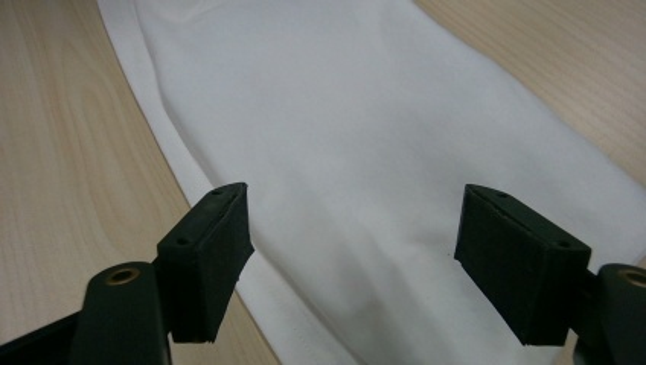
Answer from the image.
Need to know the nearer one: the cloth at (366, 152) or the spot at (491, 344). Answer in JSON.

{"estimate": "spot at (491, 344)"}

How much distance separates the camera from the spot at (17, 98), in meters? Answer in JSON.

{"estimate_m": 0.193}

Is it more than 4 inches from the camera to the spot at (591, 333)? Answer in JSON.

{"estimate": false}

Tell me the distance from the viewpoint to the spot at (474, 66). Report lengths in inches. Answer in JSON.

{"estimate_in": 8.3}

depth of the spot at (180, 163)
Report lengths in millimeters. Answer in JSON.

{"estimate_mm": 174}

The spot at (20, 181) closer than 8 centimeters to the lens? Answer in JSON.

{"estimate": false}

